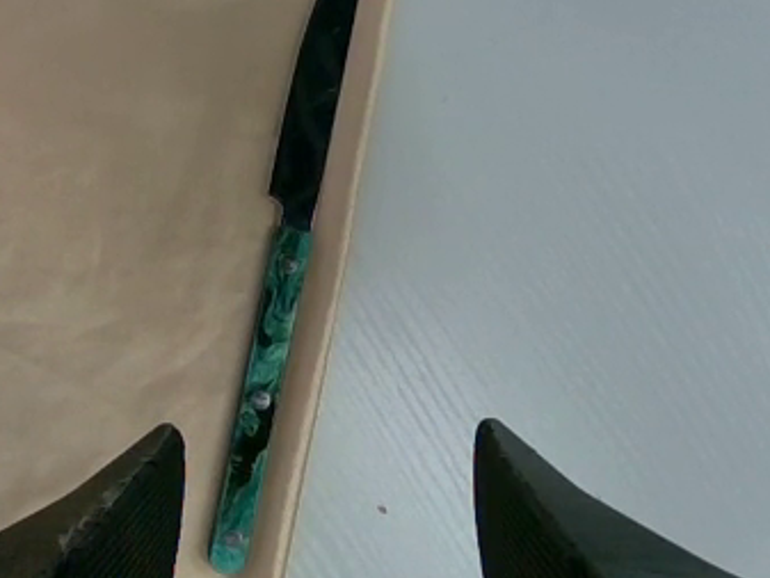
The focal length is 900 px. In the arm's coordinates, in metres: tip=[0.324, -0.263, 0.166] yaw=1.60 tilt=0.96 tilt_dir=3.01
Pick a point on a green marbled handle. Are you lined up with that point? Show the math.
Green marbled handle: at (295, 243)
Spot straight below the gripper: (227, 407)
Offset right in the picture ≈ 0.023 m
Offset up in the picture ≈ 0.054 m
Picture right, in the arm's axes = (cos(yaw), sin(yaw)) = (cos(1.60), sin(1.60)) = (-0.029, 1.000)
Picture up, in the arm's axes = (-sin(yaw), cos(yaw)) = (-1.000, -0.029)
Move = offset right · picture right + offset up · picture up = 0.023 · (-0.029, 1.000) + 0.054 · (-1.000, -0.029) = (-0.055, 0.021) m
New position = tip + move = (0.324, -0.263) + (-0.055, 0.021) = (0.269, -0.242) m
Length of the move = √((-0.055)² + 0.021²) = 0.059 m
Lined up (within 0.02 m)? 0.059 ≥ 0.02, so no
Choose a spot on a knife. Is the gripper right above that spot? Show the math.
Knife: at (309, 113)
Spot straight below the gripper: (227, 407)
Offset right in the picture ≈ 0.028 m
Offset up in the picture ≈ 0.100 m
Picture right, in the arm's axes = (cos(yaw), sin(yaw)) = (cos(1.60), sin(1.60)) = (-0.029, 1.000)
Picture up, in the arm's axes = (-sin(yaw), cos(yaw)) = (-1.000, -0.029)
Move = offset right · picture right + offset up · picture up = 0.028 · (-0.029, 1.000) + 0.100 · (-1.000, -0.029) = (-0.101, 0.025) m
New position = tip + move = (0.324, -0.263) + (-0.101, 0.025) = (0.223, -0.238) m
Length of the move = √((-0.101)² + 0.025²) = 0.104 m
Lined up (within 0.02 m)? 0.104 ≥ 0.02, so no
